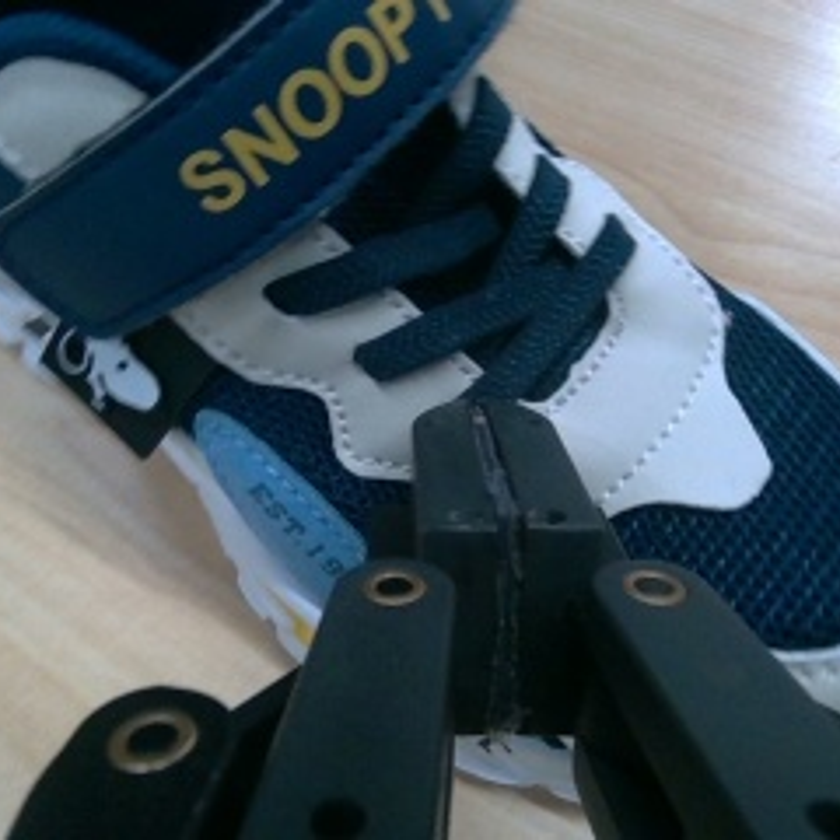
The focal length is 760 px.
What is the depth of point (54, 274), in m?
0.117
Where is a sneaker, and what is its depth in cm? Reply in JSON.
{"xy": [180, 264], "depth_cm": 11.8}
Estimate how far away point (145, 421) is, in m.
0.142
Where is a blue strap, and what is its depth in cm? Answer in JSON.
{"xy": [250, 148], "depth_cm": 10.9}
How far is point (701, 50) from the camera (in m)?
0.227
